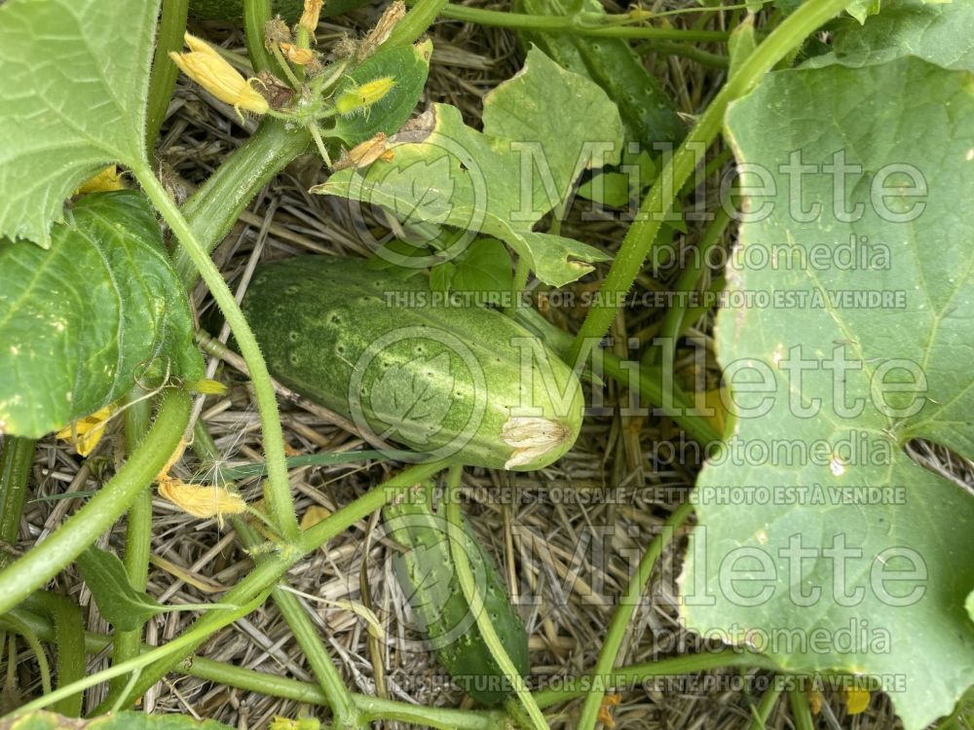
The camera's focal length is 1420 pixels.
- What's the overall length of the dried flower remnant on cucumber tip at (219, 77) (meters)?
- Somewhere around 0.038 m.
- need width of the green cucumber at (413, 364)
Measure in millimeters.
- It measures about 61 mm.
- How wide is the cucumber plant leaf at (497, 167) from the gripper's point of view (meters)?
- Somewhere near 0.075 m.
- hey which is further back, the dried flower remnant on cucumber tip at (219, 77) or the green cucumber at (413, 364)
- The green cucumber is the more distant one.
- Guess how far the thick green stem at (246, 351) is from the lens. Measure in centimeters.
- It's roughly 50.1 cm from the lens.
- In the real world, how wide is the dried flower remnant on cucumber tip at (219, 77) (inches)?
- Something like 0.5 in.
